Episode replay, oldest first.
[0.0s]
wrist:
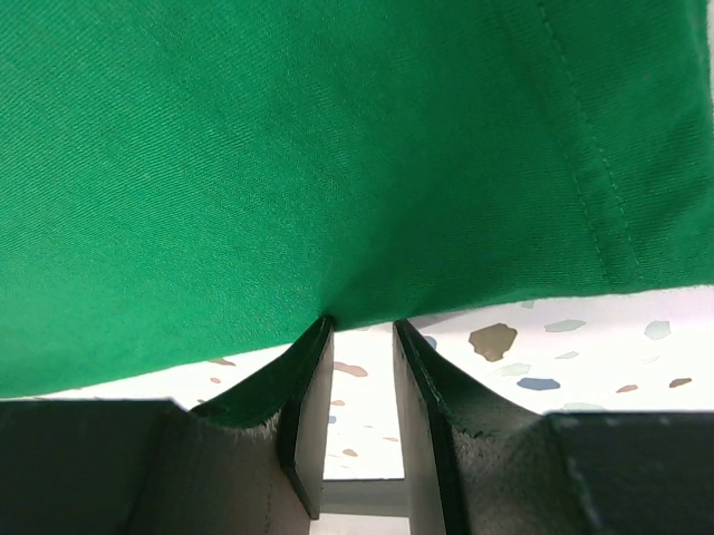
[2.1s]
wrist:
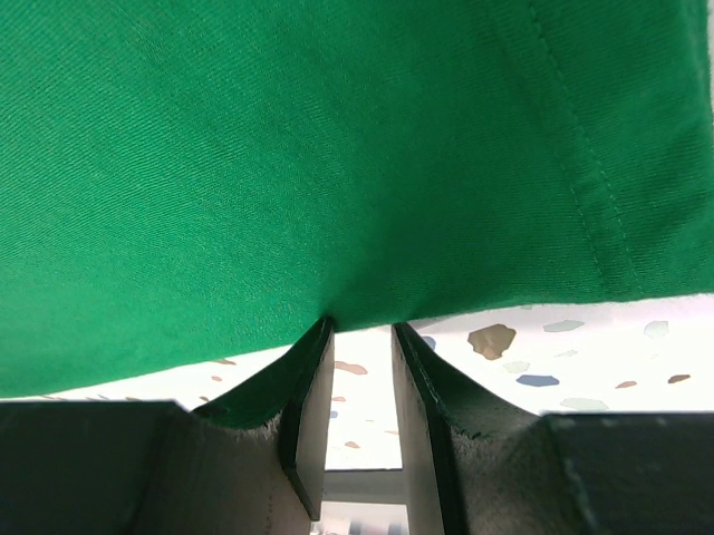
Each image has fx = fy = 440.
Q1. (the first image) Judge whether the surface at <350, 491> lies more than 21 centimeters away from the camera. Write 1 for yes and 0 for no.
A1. 1

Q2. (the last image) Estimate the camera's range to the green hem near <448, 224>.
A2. 10 centimeters

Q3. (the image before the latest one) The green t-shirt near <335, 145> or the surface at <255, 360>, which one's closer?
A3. the green t-shirt near <335, 145>

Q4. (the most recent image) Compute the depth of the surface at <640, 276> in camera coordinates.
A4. 10 centimeters

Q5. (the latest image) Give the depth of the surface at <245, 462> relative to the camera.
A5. 5 centimeters

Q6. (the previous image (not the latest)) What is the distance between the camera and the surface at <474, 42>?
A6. 7 centimeters

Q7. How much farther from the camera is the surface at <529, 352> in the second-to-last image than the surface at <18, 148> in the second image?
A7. 5 centimeters

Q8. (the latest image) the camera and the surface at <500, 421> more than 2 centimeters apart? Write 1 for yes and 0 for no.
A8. 1

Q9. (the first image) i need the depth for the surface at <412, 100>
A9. 8 centimeters

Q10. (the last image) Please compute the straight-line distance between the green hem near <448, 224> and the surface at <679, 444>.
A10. 7 centimeters

